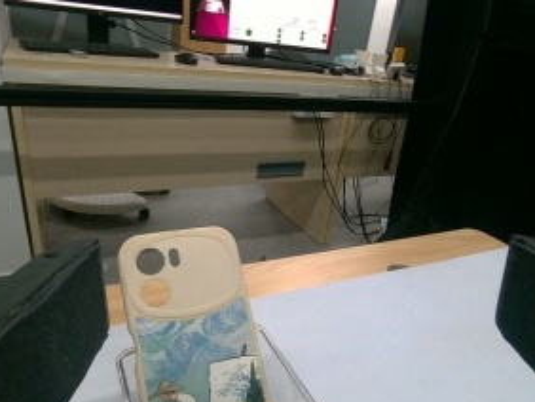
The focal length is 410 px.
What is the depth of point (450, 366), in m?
0.379
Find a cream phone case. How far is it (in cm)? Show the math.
Location: (194, 349)
Edges: (138, 355), (256, 336)
Apparent span = √((256 − 138)² + (355 − 336)²) = 120 px
Real span ≈ 7.6 cm
Distance from the camera = focal length × real span ÷ apparent span = 410 × 7.6 ÷ 120 = 26.0 cm
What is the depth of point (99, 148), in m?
1.333
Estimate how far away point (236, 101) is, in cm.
110.0
